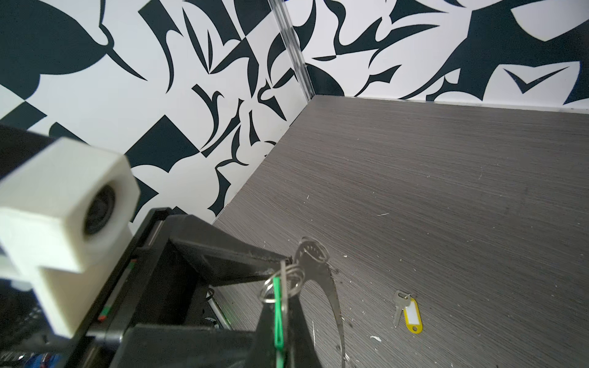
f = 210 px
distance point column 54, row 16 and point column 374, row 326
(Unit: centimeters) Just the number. 77.7
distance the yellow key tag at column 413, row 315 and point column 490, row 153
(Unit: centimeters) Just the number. 34.3
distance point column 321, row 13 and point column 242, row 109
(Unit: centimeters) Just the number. 35.2
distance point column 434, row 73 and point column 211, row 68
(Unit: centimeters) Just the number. 59.8
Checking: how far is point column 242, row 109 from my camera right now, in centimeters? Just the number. 69.8
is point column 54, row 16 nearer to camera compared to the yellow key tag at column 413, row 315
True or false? False.
